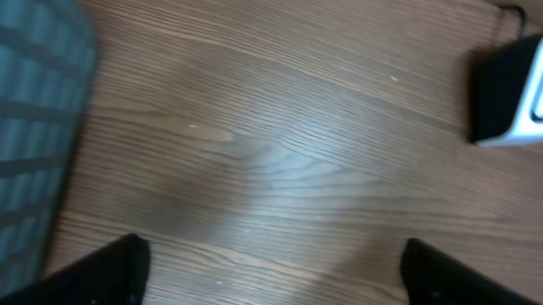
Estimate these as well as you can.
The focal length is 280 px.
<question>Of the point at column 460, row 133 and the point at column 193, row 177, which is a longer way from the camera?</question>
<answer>the point at column 460, row 133</answer>
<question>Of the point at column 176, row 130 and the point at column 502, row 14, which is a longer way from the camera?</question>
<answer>the point at column 502, row 14</answer>
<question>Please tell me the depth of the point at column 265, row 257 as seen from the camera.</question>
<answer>0.307 meters</answer>
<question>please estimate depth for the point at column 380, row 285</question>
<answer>0.330 meters</answer>
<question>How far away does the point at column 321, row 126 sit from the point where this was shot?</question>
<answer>0.315 meters</answer>
